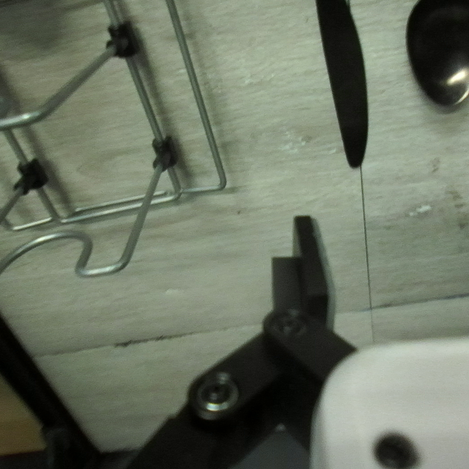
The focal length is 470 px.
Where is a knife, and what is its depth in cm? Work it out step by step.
Pixel: (347, 86)
Endpoints: (330, 85), (365, 78)
Span in the image = √((365 - 330)² + (85 - 78)²) = 36 px
Real span ≈ 2.1 cm
Depth = focal length · real span / span in the image = 470 · 2.1 / 36 = 27.4 cm
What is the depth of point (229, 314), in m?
0.392
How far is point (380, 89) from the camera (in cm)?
28.6
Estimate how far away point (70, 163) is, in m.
0.310
